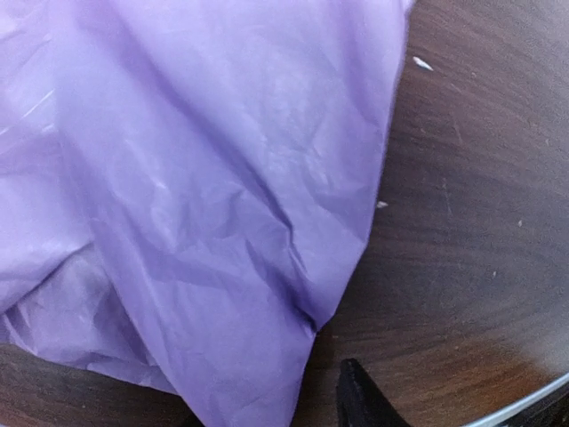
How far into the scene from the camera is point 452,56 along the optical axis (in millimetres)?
112

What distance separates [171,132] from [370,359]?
109 millimetres

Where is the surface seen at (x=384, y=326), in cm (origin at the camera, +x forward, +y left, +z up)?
(10.7, -3.7, -4.4)

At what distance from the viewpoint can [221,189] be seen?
0.090m

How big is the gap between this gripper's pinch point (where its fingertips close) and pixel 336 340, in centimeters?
2.0

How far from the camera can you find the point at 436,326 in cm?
11.4

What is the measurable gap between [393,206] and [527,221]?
9.2cm

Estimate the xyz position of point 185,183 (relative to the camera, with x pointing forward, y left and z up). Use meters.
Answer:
(0.087, 0.031, 0.008)

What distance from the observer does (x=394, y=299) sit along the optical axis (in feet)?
0.353

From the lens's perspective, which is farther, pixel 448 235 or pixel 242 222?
pixel 448 235

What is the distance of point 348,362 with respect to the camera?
85 millimetres

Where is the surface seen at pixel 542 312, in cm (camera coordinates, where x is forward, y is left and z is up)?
(13.6, -16.0, -6.4)

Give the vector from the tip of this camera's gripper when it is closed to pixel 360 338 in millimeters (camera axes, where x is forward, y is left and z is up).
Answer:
(13, -25, 7)

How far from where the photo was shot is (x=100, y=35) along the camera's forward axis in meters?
0.079

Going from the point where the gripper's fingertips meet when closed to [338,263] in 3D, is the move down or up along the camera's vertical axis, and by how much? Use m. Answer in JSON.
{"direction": "up", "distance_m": 0.037}

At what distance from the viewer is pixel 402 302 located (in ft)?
0.356

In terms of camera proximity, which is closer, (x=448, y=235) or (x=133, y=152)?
(x=133, y=152)

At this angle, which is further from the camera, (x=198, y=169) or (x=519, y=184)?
(x=519, y=184)

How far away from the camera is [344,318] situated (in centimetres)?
10.3

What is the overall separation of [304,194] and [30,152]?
0.096 metres

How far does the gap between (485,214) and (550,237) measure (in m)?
0.072

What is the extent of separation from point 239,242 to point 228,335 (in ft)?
0.098

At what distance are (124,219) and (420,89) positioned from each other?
0.119 m

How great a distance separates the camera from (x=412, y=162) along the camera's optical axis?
10.7cm

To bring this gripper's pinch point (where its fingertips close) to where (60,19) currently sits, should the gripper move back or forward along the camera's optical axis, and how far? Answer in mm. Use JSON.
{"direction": "back", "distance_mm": 19}
